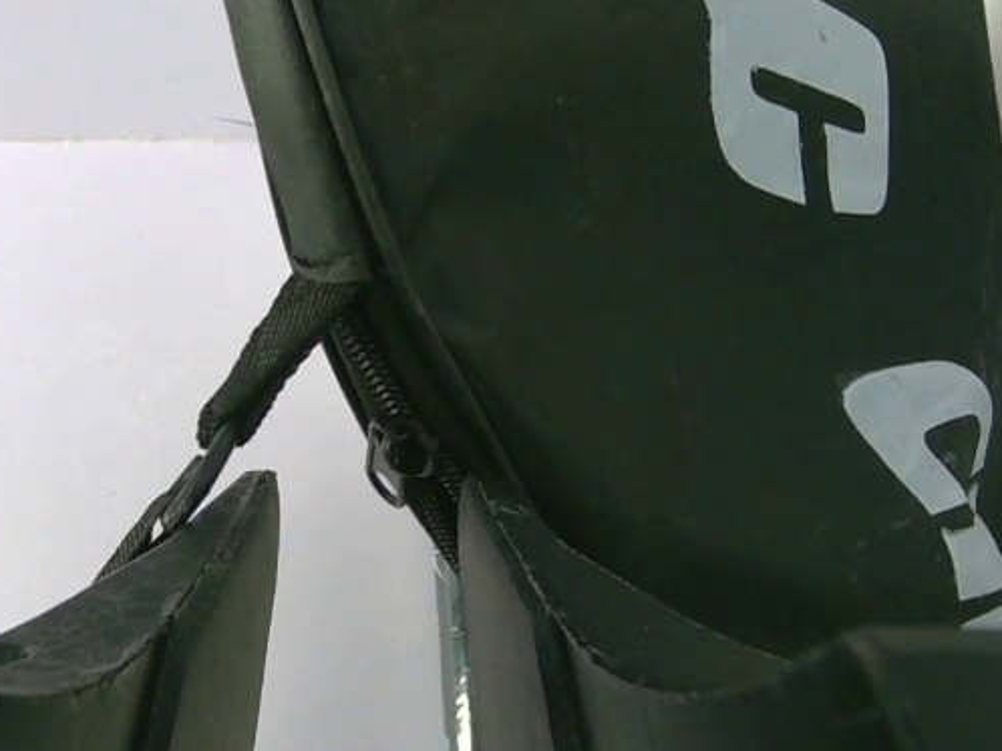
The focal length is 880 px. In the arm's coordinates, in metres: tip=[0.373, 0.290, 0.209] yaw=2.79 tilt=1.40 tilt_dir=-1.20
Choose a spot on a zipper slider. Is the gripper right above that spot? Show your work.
Zipper slider: pixel (399, 443)
Spot straight below the gripper: (425, 487)
Offset right in the picture ≈ 0.002 m
Offset up in the picture ≈ 0.008 m
Picture right, in the arm's axes = (cos(yaw), sin(yaw)) = (cos(2.79), sin(2.79)) = (-0.939, 0.344)
Picture up, in the arm's axes = (-sin(yaw), cos(yaw)) = (-0.344, -0.939)
Move = offset right × picture right + offset up × picture up = 0.002 × (-0.939, 0.344) + 0.008 × (-0.344, -0.939) = (-0.005, -0.007) m
New position = tip + move = (0.373, 0.290) + (-0.005, -0.007) = (0.368, 0.283) m
Length of the move = √((-0.005)² + (-0.007)²) = 0.009 m
Lined up (within 0.02 m)? 0.009 < 0.02, so yes
